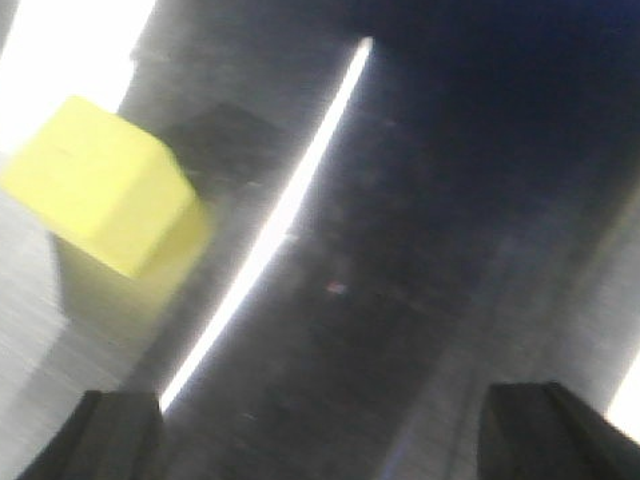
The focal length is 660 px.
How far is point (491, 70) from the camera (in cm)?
41.8
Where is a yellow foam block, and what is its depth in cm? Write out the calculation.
Position in the image: (106, 186)
Opposite edges: (38, 131), (165, 234)
Size in the image = √((165 − 38)² + (234 − 131)²) = 164 px
Actual size ≈ 8.1 cm
Depth = focal length × actual size ÷ size in the image = 660 × 8.1 ÷ 164 = 32.6 cm
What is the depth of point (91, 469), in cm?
8.9
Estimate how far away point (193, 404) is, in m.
0.332
